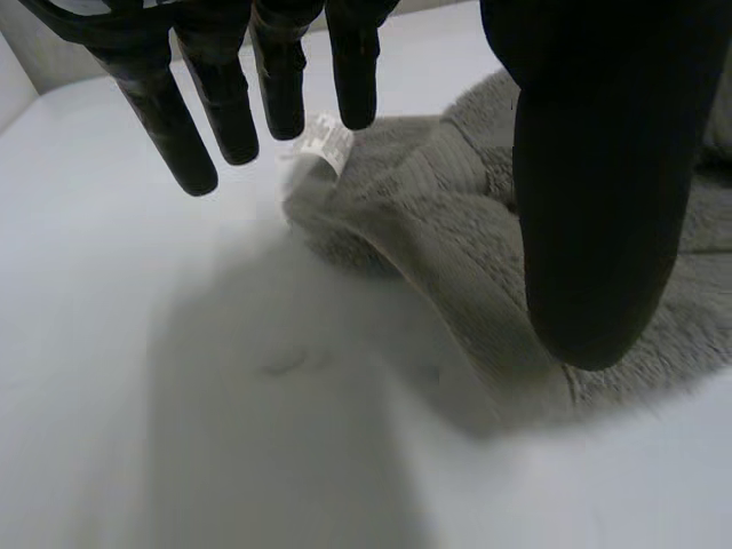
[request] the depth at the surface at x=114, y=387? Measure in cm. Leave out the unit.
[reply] 17.6
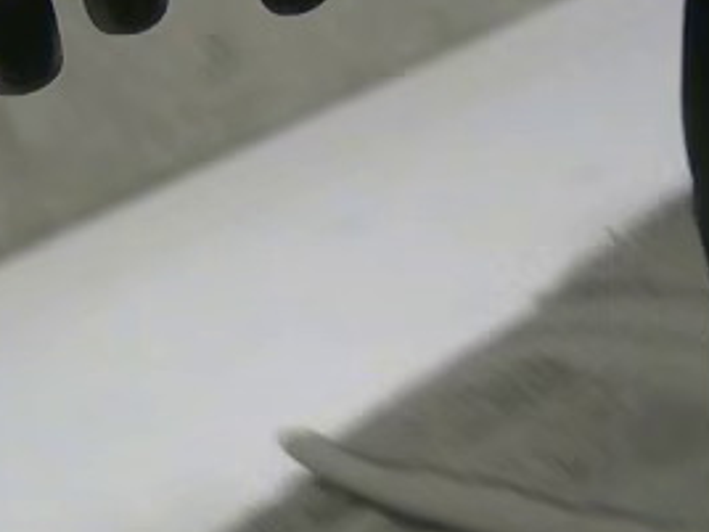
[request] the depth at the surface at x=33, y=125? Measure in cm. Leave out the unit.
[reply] 69.3
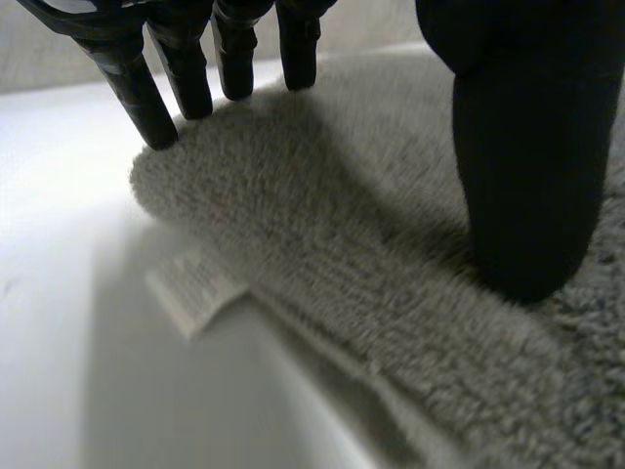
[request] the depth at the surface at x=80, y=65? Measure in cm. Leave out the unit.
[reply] 55.2
